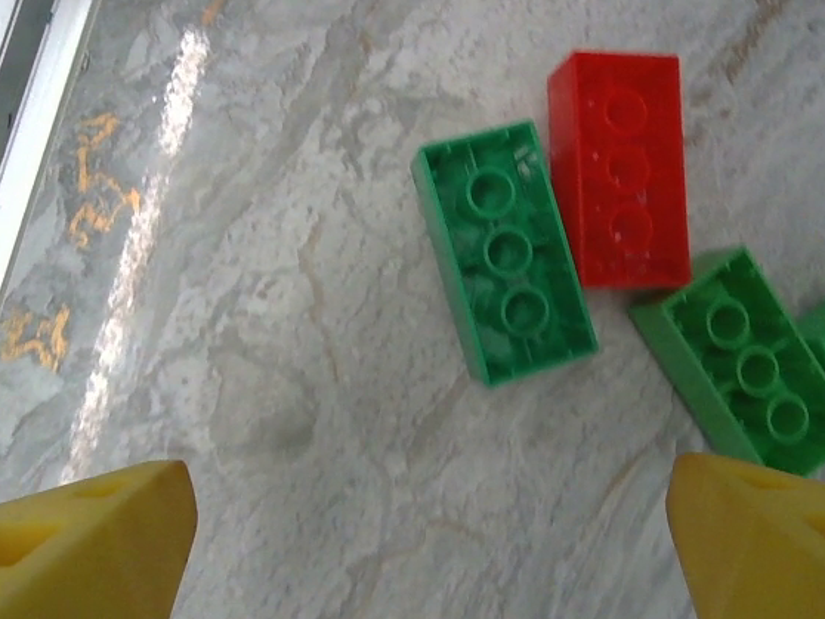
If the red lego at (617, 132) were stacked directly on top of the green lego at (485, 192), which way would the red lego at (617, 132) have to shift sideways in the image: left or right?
left
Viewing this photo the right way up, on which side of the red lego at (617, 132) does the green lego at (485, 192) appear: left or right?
left
